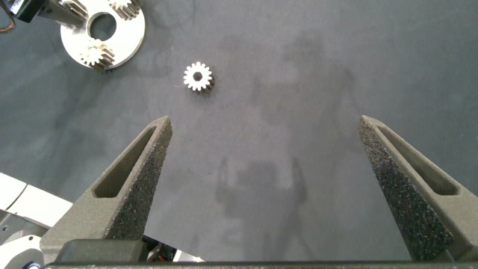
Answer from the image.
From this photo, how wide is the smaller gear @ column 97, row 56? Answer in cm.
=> 4.5 cm
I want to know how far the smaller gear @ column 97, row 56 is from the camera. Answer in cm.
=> 36.9 cm
